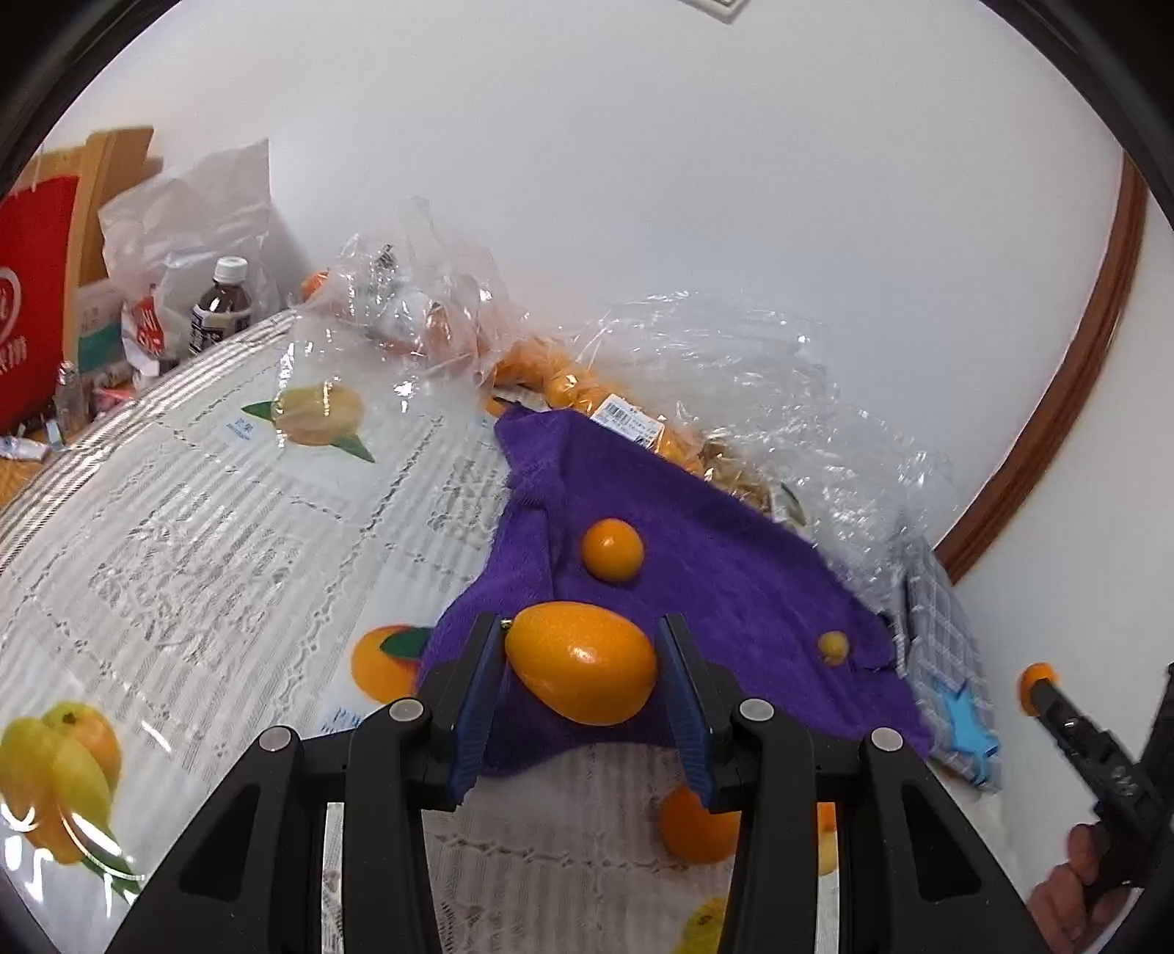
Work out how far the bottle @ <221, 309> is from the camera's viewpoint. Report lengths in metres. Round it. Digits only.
0.26
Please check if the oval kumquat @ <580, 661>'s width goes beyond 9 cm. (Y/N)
N
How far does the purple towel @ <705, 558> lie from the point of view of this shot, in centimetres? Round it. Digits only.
33
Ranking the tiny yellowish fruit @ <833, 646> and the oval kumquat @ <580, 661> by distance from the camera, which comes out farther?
tiny yellowish fruit
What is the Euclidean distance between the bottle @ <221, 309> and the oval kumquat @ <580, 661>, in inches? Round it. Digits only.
15
